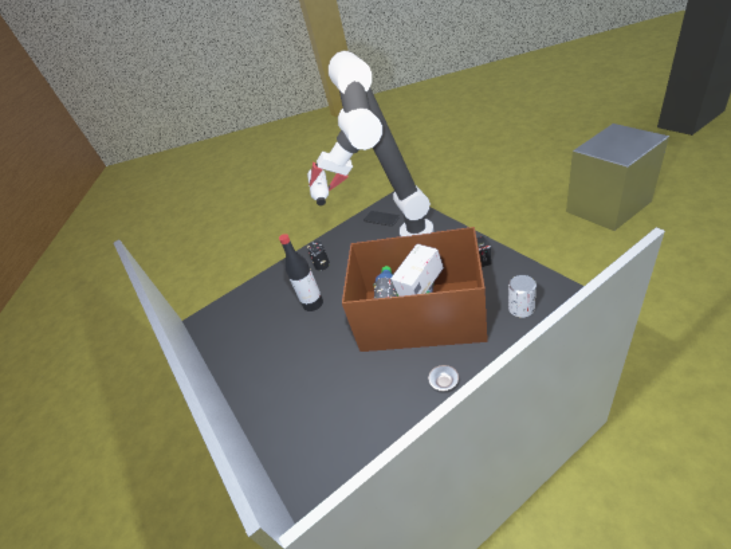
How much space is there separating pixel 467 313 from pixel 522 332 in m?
0.200

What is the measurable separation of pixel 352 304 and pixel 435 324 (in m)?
0.242

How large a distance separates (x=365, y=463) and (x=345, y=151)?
866 millimetres

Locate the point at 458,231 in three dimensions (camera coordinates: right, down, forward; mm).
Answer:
(277, -128, 1324)

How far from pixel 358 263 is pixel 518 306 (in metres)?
0.510

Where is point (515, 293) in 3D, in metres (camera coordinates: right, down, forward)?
(0.424, 0.053, 1.245)

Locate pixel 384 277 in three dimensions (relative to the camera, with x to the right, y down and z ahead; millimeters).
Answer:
(57, 9, 1329)

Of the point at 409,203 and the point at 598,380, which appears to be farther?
the point at 409,203

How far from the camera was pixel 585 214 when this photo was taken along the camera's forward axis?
8.042 ft

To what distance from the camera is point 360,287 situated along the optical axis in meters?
1.427

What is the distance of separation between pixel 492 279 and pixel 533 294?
0.684ft

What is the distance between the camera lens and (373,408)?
1.190 meters

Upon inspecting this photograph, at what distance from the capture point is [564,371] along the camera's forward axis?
1.100m

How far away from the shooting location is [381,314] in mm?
1221

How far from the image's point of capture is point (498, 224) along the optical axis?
2613 millimetres

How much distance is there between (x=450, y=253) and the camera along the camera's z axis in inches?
54.43

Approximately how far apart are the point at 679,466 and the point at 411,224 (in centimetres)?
123.2

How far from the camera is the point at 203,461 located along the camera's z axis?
6.207 ft

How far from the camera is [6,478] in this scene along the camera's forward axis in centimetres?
205.7
